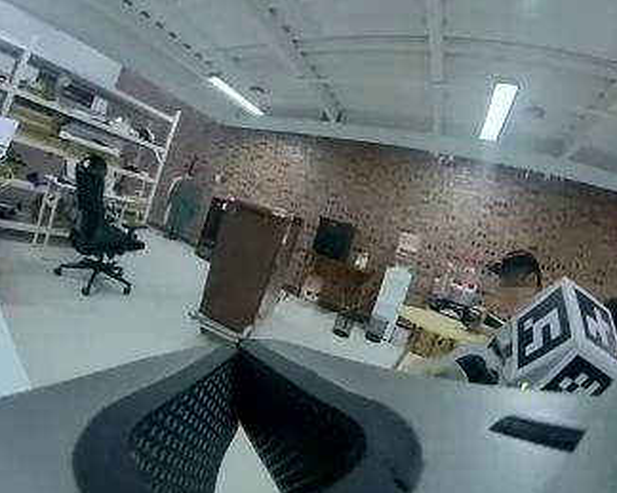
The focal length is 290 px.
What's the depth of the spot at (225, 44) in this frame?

~2.826 metres

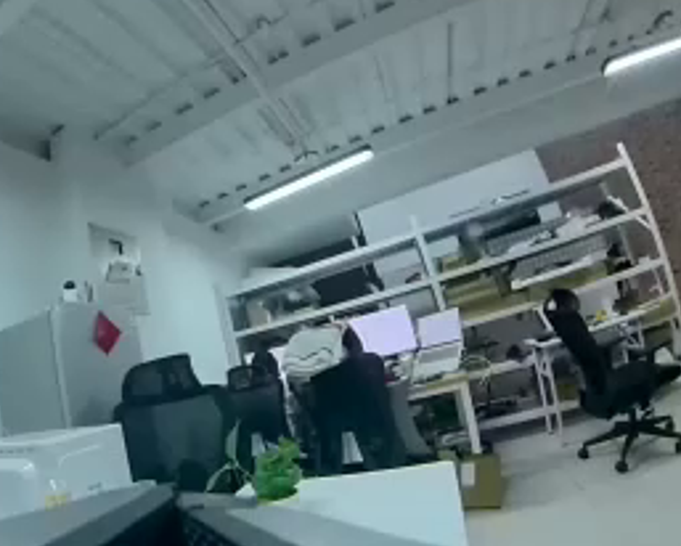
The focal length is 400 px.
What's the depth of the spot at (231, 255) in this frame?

~4.682 metres

